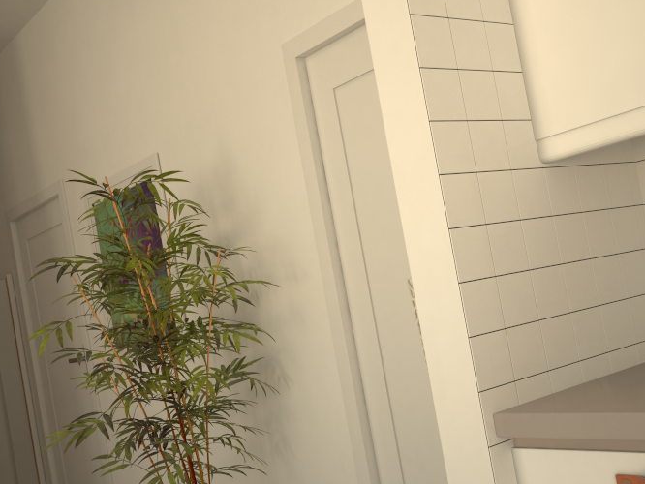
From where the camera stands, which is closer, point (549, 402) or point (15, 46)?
point (549, 402)

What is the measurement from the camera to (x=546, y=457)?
1.43 metres

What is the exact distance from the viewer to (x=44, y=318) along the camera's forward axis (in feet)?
16.6

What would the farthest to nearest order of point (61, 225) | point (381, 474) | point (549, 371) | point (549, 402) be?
point (61, 225), point (381, 474), point (549, 371), point (549, 402)

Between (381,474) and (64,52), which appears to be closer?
(381,474)

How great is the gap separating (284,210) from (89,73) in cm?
165

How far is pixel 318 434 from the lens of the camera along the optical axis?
2.93 metres

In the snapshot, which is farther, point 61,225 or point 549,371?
point 61,225

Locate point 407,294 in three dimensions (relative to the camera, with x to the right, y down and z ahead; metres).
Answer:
(0.25, 0.16, 2.55)

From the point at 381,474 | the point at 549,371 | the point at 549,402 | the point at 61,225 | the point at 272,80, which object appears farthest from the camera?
the point at 61,225

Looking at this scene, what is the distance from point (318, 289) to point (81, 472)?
8.69 feet

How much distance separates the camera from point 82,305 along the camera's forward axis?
4.47 meters

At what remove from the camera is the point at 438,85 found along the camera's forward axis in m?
1.53

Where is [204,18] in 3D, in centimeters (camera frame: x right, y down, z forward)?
(-43, -83, 324)

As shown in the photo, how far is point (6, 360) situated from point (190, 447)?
3057 mm

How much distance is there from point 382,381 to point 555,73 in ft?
4.37

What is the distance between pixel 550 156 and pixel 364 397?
1331 mm

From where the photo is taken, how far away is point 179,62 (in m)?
3.43

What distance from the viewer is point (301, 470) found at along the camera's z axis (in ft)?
9.95

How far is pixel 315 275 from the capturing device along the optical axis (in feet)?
9.36

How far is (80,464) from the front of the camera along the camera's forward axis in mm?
4843

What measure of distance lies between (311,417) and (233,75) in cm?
125

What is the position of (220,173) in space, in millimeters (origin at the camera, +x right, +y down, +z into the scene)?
(-383, -256, 3269)
